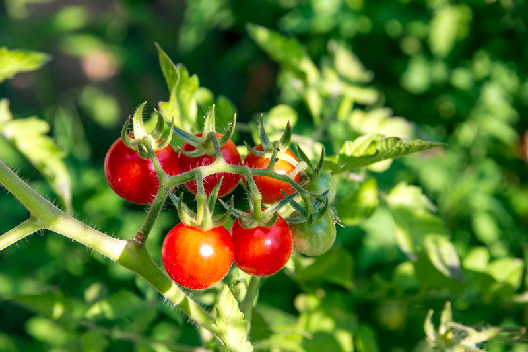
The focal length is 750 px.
How much distance separates the camera from the hairy stem near column 152, row 214? Measure in cm. Roughly is fine. Write numbers in words.
Answer: Twenty-five centimetres
Looking at this photo, what's the depth of the green unripe tomato near column 314, row 235? Measure in cm. Roughly is fine. Write numbers in words.
Answer: Twenty-five centimetres
Could you estimate how far the cluster of cherry tomatoes near column 217, row 242 is from the camera? Measure in cm. Roughly is fine. Write numbers in words.
Answer: Twenty-five centimetres
